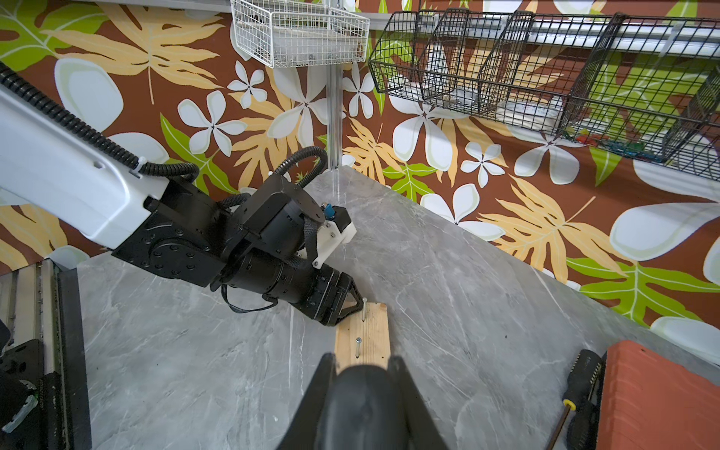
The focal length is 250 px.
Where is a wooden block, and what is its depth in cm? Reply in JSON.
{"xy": [371, 330], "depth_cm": 37.3}
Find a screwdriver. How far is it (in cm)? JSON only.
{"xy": [588, 363], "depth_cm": 36.3}
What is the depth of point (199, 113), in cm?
57.2
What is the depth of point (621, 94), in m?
0.377
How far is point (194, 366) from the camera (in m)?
0.362
